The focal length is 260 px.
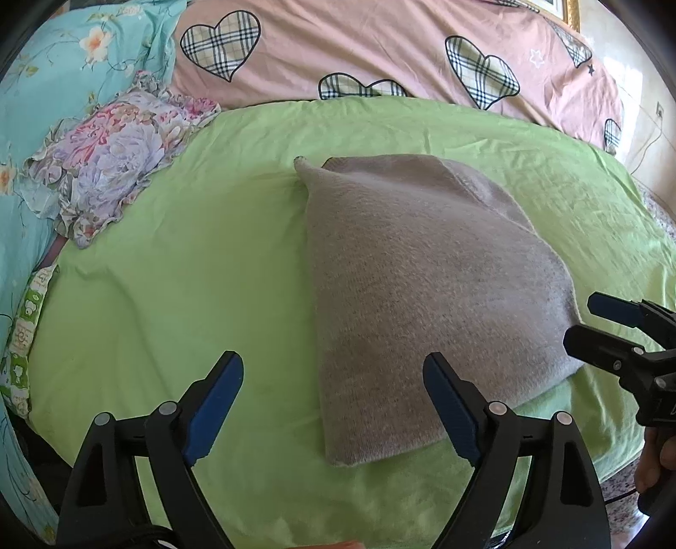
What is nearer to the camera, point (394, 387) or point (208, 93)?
point (394, 387)

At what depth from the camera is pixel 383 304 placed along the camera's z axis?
0.476 feet

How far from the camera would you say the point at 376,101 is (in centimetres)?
44.6

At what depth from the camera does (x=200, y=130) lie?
0.441 metres

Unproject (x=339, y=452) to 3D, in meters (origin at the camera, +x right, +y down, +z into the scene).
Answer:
(0.004, 0.090, 0.117)

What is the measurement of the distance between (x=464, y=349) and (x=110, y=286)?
0.332 meters

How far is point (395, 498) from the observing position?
116 mm

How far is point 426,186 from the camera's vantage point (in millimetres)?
244

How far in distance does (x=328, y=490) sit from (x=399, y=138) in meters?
0.465

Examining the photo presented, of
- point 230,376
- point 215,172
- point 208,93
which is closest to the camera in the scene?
point 230,376

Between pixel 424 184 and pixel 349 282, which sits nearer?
pixel 349 282

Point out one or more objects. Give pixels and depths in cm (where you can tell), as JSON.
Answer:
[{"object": "frilled floral cushion", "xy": [113, 156]}, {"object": "grey knitted garment", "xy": [422, 287], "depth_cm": 14.8}, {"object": "floor", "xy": [621, 477]}, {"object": "green sheet", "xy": [168, 295], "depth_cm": 21.3}]

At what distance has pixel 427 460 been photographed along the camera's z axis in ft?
0.419

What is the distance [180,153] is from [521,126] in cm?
77.2

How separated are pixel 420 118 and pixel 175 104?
1.852 ft

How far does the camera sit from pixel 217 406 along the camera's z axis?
8.1 centimetres

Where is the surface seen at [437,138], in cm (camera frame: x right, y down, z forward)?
(18.8, -26.0, 38.6)

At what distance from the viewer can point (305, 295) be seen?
21.4 centimetres
